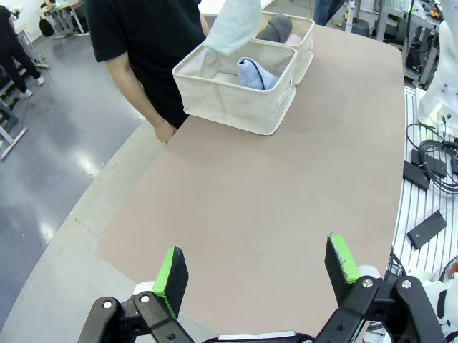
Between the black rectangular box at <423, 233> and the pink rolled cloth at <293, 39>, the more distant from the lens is the pink rolled cloth.
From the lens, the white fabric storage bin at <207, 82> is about 59cm away.
